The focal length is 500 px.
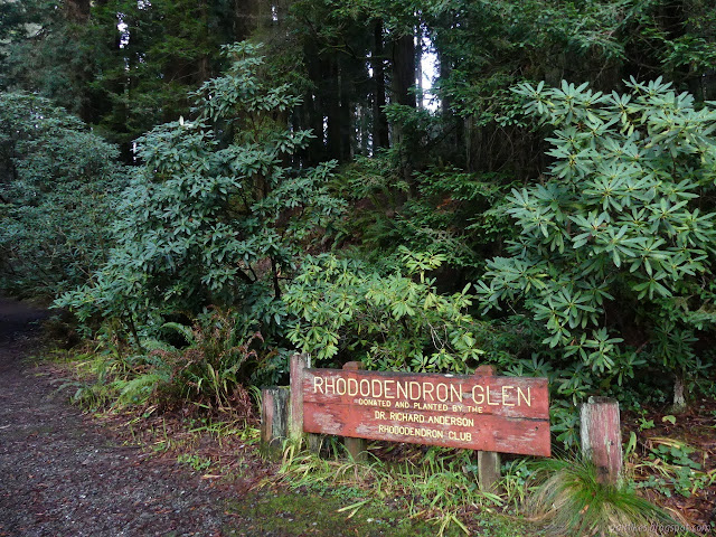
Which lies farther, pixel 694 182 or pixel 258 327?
pixel 258 327

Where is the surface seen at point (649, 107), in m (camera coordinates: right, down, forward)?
(1.95, -1.07, 3.37)

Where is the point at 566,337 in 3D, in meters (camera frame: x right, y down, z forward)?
(1.58, 0.52, 3.81)

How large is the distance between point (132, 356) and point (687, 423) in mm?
6101

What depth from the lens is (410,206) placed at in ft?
22.3

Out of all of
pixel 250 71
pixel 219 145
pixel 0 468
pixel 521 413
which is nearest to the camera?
pixel 521 413

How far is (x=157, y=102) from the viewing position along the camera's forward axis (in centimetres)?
1142

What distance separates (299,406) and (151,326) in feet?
10.7

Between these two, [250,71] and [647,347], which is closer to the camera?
[647,347]

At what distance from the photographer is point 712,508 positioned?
3.14 m

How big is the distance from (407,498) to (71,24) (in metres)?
13.7

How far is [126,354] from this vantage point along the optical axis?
7090 millimetres

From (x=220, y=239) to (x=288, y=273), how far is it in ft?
3.16

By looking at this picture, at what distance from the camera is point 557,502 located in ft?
10.3

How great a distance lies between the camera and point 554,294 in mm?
3518

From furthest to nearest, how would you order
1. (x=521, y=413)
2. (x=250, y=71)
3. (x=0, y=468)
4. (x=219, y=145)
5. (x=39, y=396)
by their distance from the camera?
(x=219, y=145), (x=39, y=396), (x=250, y=71), (x=0, y=468), (x=521, y=413)

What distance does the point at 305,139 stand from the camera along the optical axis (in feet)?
17.7

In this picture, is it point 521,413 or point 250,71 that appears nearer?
point 521,413

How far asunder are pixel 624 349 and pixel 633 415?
0.56 meters

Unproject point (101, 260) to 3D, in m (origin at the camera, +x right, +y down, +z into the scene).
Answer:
(-3.96, -0.13, 7.78)

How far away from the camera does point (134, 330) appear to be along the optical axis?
21.5ft

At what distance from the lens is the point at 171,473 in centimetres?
406

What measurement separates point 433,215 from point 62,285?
19.6 feet
